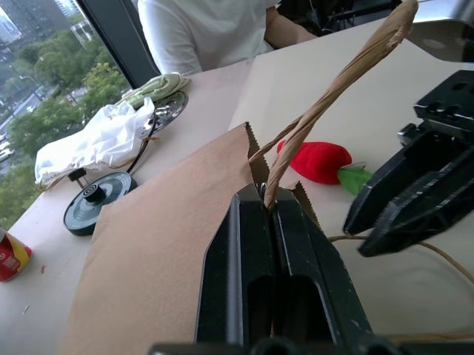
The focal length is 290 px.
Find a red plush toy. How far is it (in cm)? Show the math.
Pixel: (318, 160)
Opposite edges: (310, 180), (332, 143)
Span in pixels = √((332 − 310)² + (180 − 143)²) = 43 px
True span ≈ 4.3 cm
Depth = focal length × true span / span in pixels = 290 × 4.3 / 43 = 29.0 cm
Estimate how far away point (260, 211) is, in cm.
7.3
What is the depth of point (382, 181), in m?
0.166
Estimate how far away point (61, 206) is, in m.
0.506
